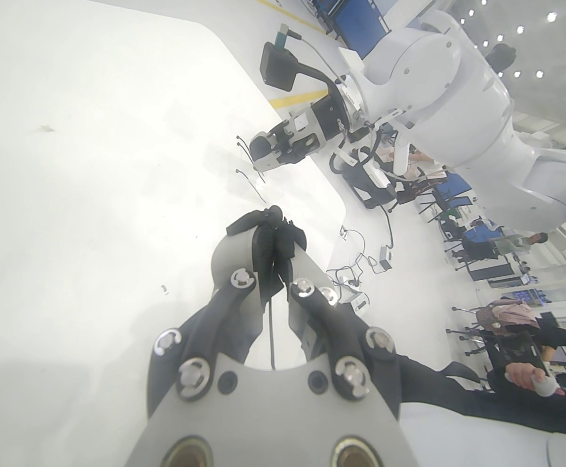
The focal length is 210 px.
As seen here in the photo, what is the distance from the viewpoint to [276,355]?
30.3 cm

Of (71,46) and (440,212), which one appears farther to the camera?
(440,212)

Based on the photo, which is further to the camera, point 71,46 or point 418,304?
point 418,304

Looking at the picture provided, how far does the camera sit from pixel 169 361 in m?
0.066

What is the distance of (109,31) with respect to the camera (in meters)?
0.314

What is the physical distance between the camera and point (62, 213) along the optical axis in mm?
204

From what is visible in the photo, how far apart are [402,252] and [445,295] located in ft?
4.113

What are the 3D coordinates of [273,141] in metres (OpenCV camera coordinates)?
(-0.015, -0.146, 0.334)

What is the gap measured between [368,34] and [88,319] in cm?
676.7

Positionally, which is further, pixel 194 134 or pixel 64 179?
pixel 194 134

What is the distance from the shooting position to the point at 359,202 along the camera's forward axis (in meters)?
2.603

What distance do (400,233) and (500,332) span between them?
1676 millimetres

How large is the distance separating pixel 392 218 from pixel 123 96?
3347mm

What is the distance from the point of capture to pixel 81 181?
0.224 m

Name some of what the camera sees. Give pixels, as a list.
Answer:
- black zip tie (271, 325)

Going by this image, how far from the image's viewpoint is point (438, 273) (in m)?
3.512

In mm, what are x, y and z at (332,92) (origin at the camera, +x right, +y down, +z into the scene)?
(65, -187, 280)

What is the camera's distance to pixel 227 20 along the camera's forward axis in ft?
6.764
